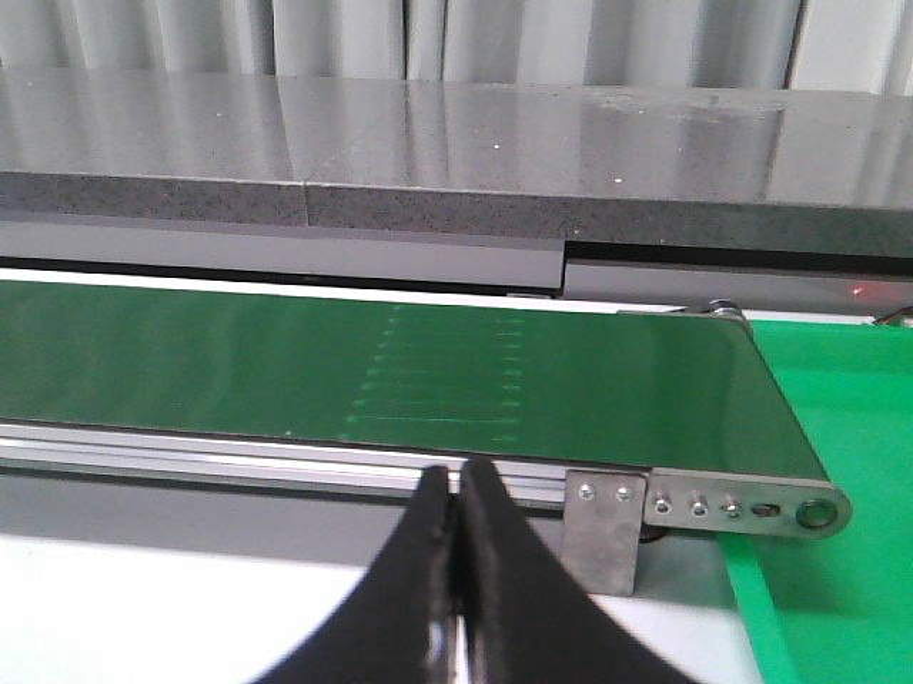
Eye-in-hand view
Question: For the green tray near (833,600), what's the left/right correction for the gripper? In inches, please. Answer in a sentence.
Answer: With respect to the gripper tips, the lateral displacement of the green tray near (833,600) is 6.7 inches to the right.

Question: How deep is the green tray near (833,600) relative to the fingertips, in the gripper's pointing direction? In inches, please. Answer in a sentence.
Answer: The green tray near (833,600) lies ahead of the gripper tips, along the gripper axis, by 6.3 inches.

Question: State the up/down offset of the green tray near (833,600) from the gripper's pointing line in the gripper's frame. In inches, please. Answer in a sentence.
Answer: Relative to where the jaws point in the wrist view, the green tray near (833,600) is 6.3 inches down.

